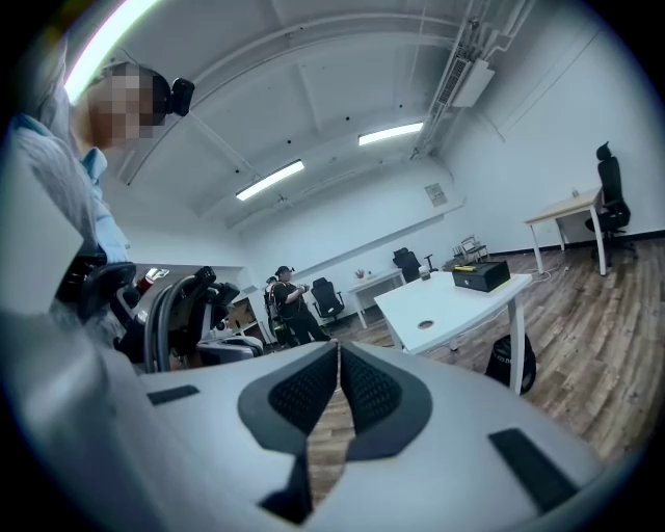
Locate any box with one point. (480, 274)
